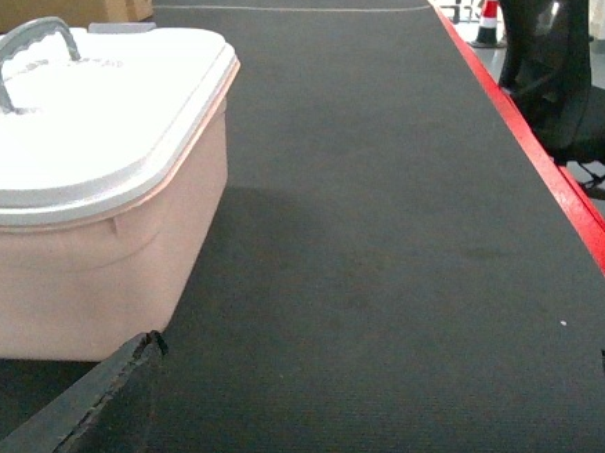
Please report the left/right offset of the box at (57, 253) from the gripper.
16.4 centimeters to the left.
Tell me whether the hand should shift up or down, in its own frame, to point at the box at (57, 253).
Down.
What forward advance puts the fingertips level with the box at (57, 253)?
About 17.9 centimeters.
